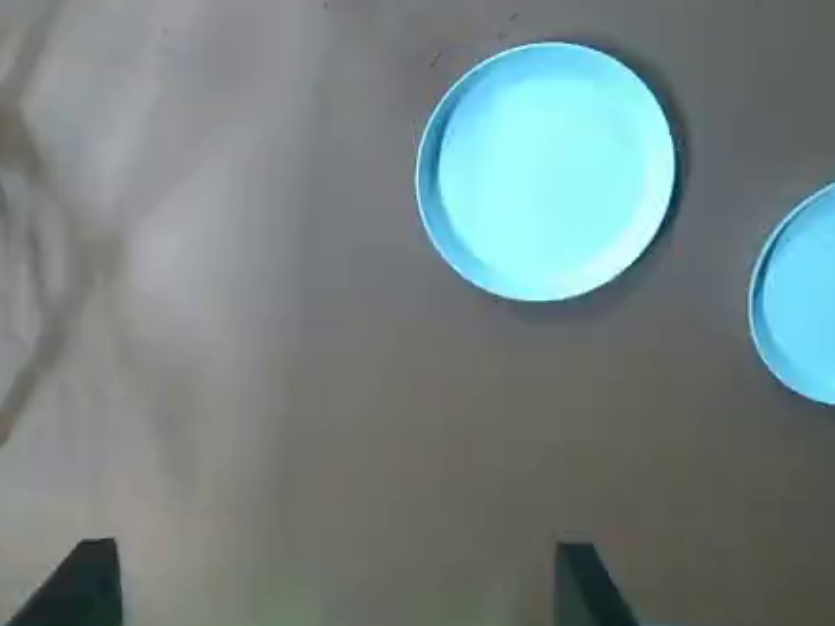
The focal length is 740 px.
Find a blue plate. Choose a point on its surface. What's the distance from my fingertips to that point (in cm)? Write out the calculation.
Where the fingertips would meet: pixel (342, 548), depth ≈ 15.6 cm
Blue plate: pixel (546, 158), depth ≈ 54.1 cm
Forward = object depth − fingertip depth = 54.1 − 15.6 = 38.5 cm
Right of the fingertips ≈ 12.9 cm
Down from the fingertips ≈ -15.1 cm
Distance = √(forward² + right² + down²) = √(38.5² + 12.9² + (-15.1)²) = 43.3 cm
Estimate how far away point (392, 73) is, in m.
0.53
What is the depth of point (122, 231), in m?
0.56
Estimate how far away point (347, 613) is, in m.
0.66
